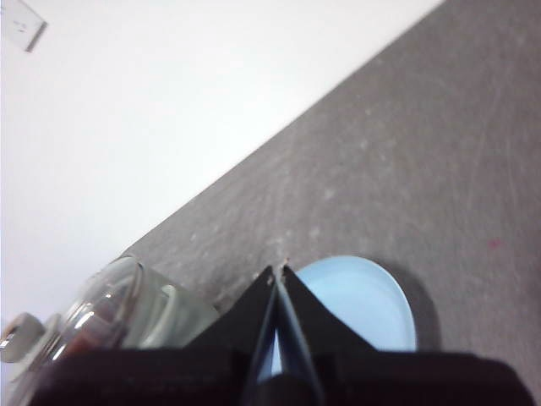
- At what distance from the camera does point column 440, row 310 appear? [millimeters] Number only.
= 290
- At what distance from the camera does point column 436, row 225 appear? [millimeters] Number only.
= 346
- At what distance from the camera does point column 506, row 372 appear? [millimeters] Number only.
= 55
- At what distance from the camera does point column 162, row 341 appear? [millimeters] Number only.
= 322
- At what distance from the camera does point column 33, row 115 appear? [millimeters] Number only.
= 867
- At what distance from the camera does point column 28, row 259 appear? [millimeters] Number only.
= 1176
